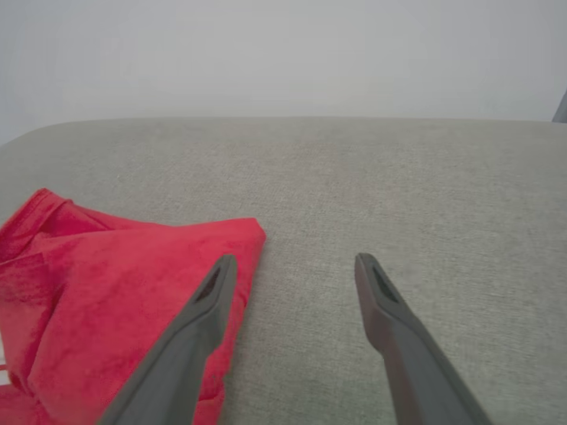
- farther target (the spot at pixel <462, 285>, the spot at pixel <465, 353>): the spot at pixel <462, 285>
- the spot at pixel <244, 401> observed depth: 16.7 centimeters
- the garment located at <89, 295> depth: 17.0 centimeters
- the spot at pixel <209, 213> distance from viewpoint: 27.5 centimeters
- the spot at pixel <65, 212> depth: 23.8 centimeters
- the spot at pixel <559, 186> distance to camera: 24.1 centimeters
